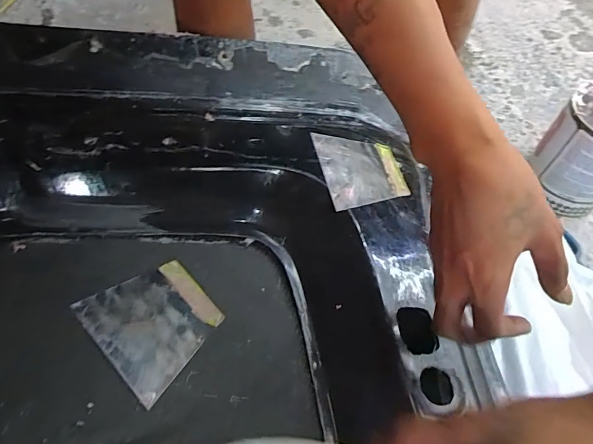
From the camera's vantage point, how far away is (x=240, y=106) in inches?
19.70

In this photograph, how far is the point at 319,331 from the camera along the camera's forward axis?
0.395 metres

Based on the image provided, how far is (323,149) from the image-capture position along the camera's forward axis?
18.77 inches

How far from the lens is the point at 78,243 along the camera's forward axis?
389 millimetres

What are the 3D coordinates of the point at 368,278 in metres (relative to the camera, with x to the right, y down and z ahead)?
(0.071, 0.055, 0.397)

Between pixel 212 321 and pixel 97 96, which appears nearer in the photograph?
pixel 212 321

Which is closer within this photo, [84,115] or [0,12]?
[84,115]

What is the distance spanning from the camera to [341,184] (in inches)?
17.72

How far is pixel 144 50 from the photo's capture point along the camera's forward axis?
0.471 m

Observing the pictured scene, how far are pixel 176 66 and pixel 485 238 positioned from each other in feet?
1.321

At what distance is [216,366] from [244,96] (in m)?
0.321

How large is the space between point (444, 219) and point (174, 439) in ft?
0.909

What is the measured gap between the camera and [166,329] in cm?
37.5

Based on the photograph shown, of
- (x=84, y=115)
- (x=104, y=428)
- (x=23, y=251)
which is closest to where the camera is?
(x=104, y=428)

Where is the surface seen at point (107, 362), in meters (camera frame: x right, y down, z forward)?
(-0.165, 0.122, 0.353)

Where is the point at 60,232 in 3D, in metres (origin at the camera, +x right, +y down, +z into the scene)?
(-0.226, 0.010, 0.388)

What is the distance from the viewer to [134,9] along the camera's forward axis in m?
1.174

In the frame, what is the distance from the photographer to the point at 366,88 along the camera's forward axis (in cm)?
57.1

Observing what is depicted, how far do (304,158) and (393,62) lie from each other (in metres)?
0.220

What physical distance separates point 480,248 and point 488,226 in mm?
15

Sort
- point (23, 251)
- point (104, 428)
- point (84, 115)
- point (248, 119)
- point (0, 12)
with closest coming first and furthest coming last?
point (104, 428) → point (23, 251) → point (84, 115) → point (248, 119) → point (0, 12)

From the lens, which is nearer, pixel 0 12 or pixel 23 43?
pixel 23 43

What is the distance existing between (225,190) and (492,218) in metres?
0.269
